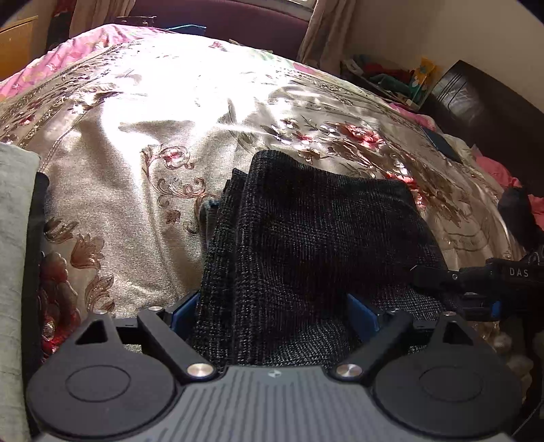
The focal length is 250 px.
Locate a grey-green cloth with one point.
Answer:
(13, 238)

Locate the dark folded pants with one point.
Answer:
[306,238]

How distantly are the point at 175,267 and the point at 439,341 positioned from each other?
0.14 metres

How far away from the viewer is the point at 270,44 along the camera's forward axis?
5.214 ft

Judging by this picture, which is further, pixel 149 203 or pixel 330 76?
pixel 330 76

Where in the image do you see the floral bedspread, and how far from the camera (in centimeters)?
(142,143), 20.8 centimeters

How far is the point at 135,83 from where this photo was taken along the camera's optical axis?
0.30 m

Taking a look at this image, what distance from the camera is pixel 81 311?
0.11m

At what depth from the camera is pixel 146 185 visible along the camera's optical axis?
177 mm

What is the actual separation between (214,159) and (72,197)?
5.20 inches

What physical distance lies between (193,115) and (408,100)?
5.835 feet

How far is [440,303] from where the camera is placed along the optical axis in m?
0.17

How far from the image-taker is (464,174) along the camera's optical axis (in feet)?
2.30

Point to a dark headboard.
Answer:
[482,101]

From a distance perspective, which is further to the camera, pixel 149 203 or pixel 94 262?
pixel 149 203

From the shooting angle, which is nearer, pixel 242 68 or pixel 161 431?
pixel 161 431

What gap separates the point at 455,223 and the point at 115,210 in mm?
497

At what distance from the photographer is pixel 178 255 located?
155 mm

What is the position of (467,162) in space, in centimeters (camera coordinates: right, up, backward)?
(87.5, 32.8, -84.0)

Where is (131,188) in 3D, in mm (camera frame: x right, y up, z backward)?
(-107, 36, -170)

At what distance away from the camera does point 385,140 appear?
1.625 feet
